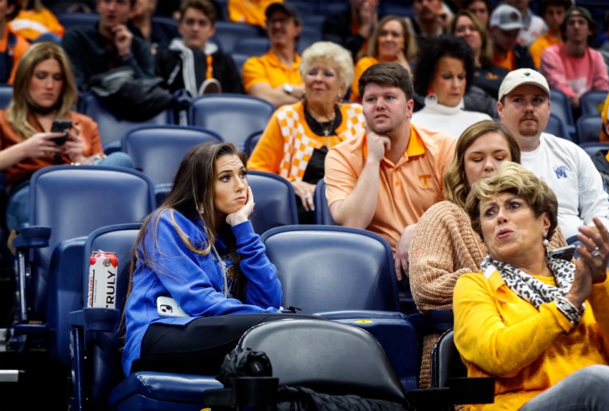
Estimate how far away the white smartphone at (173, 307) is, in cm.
523.0
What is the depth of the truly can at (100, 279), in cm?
546.1
